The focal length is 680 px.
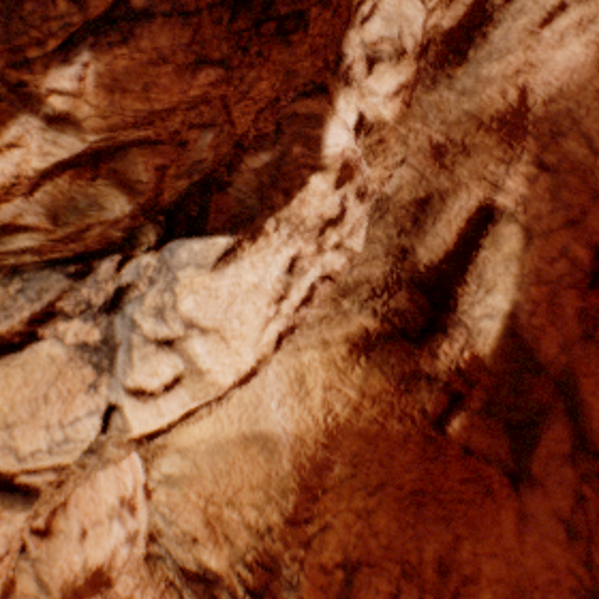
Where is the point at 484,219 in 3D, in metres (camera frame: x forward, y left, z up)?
(7.23, -2.02, 0.87)

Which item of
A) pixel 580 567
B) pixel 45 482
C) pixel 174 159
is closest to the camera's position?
pixel 580 567

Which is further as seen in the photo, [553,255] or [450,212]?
[450,212]

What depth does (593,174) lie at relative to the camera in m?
6.78

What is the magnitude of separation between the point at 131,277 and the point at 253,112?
2600 millimetres

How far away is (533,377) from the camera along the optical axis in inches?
280

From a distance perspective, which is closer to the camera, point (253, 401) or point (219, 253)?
point (253, 401)

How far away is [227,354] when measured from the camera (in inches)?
305

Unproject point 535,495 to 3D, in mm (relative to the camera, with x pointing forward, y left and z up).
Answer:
(7044, -2368, -1889)

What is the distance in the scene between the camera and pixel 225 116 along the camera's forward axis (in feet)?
29.2

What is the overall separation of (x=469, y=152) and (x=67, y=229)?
559cm

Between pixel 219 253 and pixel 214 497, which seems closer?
pixel 214 497

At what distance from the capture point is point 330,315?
24.8 feet

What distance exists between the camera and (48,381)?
8974 mm

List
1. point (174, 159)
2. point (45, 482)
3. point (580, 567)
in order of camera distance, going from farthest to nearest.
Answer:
point (174, 159) > point (45, 482) > point (580, 567)

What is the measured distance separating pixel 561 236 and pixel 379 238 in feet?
6.69

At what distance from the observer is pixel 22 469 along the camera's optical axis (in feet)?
28.9

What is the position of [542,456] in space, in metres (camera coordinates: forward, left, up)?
(7.11, -2.48, -1.55)

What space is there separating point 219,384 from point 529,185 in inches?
153

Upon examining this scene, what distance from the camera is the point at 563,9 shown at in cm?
671

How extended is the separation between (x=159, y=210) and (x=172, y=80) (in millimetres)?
1764

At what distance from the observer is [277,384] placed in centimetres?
737

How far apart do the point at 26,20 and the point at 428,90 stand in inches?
242
